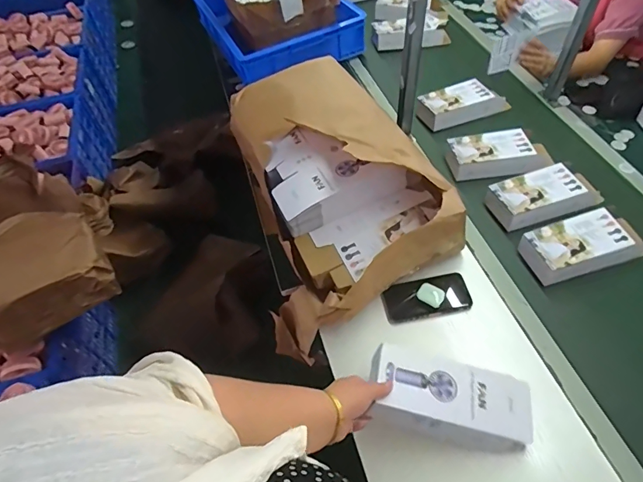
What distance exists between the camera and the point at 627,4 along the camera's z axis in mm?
1055

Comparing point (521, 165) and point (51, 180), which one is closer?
point (521, 165)

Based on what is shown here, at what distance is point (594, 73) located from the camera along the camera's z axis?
44.44 inches

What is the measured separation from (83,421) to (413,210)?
68.8 cm

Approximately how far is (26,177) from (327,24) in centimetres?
101.0

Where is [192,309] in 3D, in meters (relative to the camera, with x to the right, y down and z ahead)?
(-0.432, 0.231, 1.463)

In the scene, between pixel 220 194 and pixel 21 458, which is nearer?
pixel 21 458

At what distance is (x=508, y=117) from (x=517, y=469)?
81.9 cm

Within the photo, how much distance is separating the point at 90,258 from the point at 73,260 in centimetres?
3.6

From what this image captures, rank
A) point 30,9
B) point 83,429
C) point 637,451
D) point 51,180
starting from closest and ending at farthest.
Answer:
point 83,429 < point 637,451 < point 51,180 < point 30,9

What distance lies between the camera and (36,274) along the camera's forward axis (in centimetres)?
104.1

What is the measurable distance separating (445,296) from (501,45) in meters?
0.63

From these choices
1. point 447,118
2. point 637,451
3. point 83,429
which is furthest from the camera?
point 447,118

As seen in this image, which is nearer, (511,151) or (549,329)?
(549,329)

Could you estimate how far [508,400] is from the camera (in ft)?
2.12

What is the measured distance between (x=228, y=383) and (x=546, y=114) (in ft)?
3.35

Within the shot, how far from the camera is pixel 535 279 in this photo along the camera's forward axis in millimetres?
800

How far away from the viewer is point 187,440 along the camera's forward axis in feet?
0.98

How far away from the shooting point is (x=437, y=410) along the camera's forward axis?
0.61 meters

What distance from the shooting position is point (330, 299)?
745 mm

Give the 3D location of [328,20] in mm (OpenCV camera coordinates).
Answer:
(23, -656, 1270)

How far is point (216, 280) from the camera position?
4.775 ft

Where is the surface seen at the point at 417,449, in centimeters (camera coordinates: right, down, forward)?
(16.9, 36.6, 74.0)
